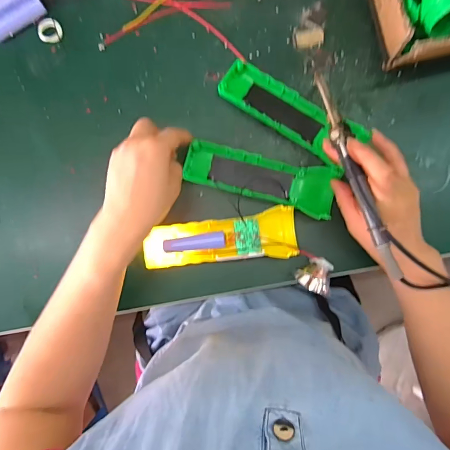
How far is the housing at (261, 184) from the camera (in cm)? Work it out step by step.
Endpoints: (183, 158), (333, 195)
Physical size ≈ 16.6 cm
Apparent size = √((333 − 183)² + (195 − 158)²) = 154 px
Focal length ≈ 350 px
Depth = focal length × physical size / apparent size = 350 × 16.6 / 154 = 37.7 cm
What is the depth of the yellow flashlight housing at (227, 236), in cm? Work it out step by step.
Endpoints: (142, 252), (295, 229)
Physical size ≈ 16.4 cm
Apparent size = √((295 − 142)² + (252 − 229)²) = 155 px
Depth = focal length × physical size / apparent size = 350 × 16.4 / 155 = 37.0 cm
